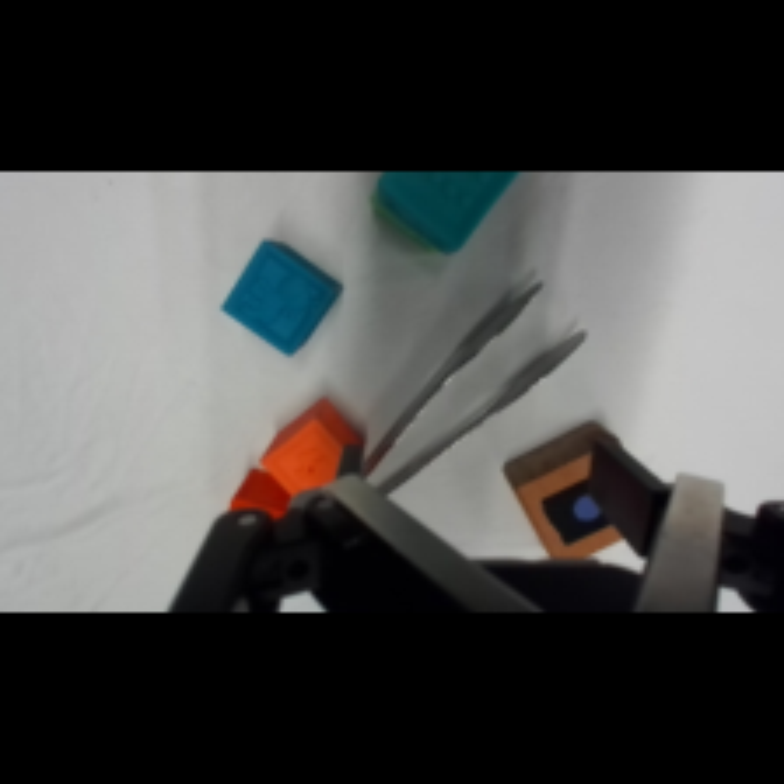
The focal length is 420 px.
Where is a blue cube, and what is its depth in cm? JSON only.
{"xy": [281, 295], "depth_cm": 28.0}
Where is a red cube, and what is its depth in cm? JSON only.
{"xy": [253, 495], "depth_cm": 32.8}
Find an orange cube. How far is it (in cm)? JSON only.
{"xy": [316, 446], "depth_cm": 30.9}
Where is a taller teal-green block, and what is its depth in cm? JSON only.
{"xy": [442, 201], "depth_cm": 21.5}
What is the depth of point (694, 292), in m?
0.33
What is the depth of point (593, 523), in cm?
34.3
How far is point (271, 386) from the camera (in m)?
0.35
